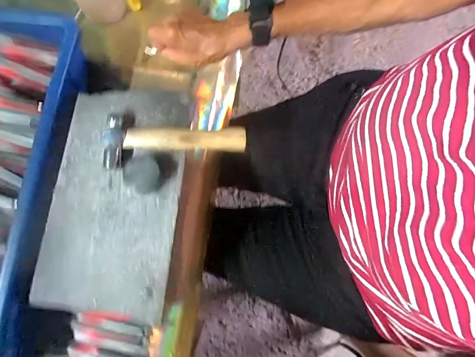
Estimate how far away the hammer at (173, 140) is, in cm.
31.4
